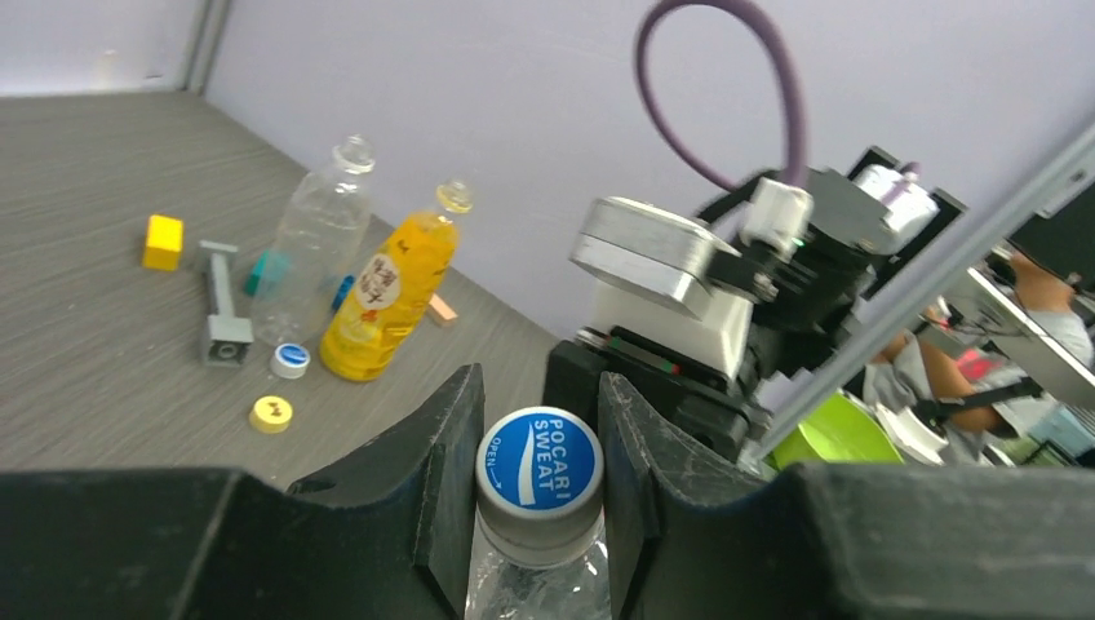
If you crop this photo a little at a time from the bottom edge, which of the yellow cap at (271, 412) or the yellow bottle at (381, 310) gets cut off first?
the yellow cap
With the least rotation, the arm should get the yellow cap at (271, 412) off the edge of the image. Should the camera yaw left or right?
right
